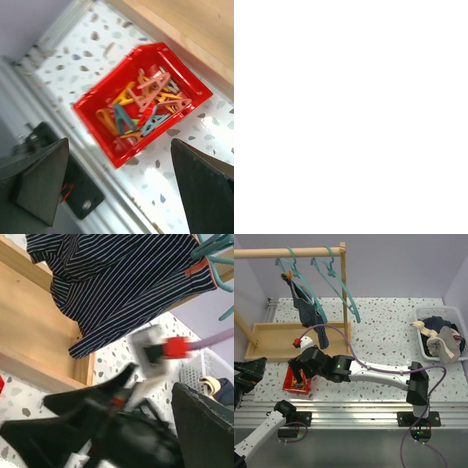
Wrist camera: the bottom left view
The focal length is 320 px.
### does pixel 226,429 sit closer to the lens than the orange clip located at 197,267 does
yes

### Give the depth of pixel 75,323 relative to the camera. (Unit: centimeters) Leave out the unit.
74.2

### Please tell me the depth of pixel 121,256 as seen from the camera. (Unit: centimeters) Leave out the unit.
42.4

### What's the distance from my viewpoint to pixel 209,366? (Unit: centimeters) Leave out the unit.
102.6

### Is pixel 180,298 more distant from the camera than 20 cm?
yes

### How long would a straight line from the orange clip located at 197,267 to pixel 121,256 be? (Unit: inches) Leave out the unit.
4.0

